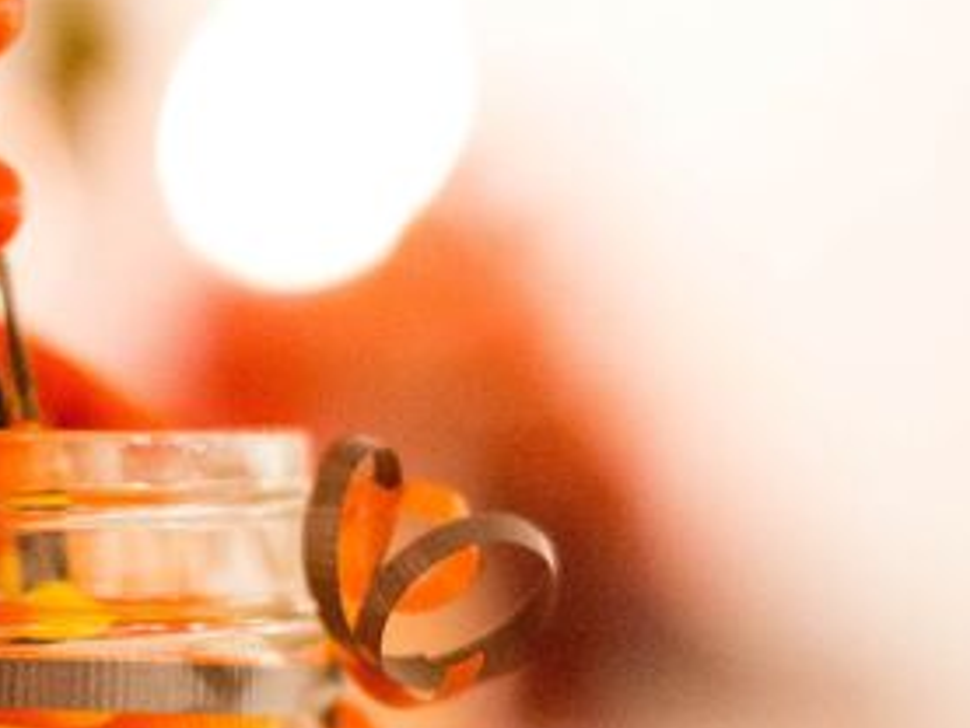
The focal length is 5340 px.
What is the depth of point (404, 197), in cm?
71.8
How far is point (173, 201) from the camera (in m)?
0.714
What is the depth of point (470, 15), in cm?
71.9
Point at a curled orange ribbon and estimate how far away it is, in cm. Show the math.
Position in the image: (414, 575)
Edge pixels: (309, 498), (516, 663)
Size in the image = √((516 - 309)² + (663 - 498)²) = 265 px
Real size ≈ 2.6 cm
Distance from the camera = focal length · real size / size in the image = 5340 · 2.6 / 265 = 52.4 cm
